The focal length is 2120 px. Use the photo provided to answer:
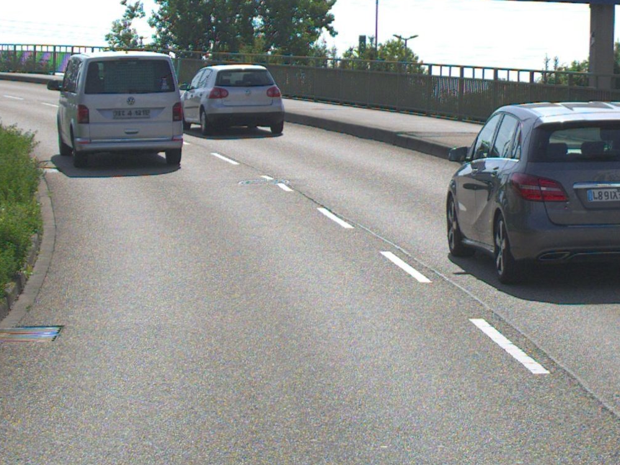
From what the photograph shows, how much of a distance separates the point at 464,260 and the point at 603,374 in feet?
26.0

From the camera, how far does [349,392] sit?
478 inches

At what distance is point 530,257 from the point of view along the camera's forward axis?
17290mm

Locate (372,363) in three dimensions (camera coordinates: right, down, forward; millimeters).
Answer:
(393, 816, 13422)

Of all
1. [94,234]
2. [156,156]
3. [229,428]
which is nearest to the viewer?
[229,428]

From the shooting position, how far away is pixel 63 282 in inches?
754

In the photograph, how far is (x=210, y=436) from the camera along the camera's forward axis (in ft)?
33.9

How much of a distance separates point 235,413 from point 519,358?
298 centimetres

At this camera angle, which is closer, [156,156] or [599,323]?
[599,323]

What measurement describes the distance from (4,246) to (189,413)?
293 inches

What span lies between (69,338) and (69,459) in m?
5.11

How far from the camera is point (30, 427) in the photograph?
10.7 meters

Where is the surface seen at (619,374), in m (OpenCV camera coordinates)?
(1.87, 0.85, 12.83)

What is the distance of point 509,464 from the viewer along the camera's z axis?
9567 millimetres

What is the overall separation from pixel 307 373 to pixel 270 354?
1016mm

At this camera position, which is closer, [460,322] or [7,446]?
[7,446]

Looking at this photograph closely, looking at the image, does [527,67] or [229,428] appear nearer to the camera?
[229,428]

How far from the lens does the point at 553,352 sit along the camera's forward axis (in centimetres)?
1395

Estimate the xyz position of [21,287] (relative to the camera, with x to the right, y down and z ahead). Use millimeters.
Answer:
(-2207, 420, 16293)

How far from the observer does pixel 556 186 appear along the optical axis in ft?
56.4

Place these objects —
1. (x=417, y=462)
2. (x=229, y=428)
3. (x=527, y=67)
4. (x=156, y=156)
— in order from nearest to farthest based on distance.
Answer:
(x=417, y=462), (x=229, y=428), (x=156, y=156), (x=527, y=67)

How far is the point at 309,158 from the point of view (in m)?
37.3

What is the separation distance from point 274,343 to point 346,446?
13.7 ft
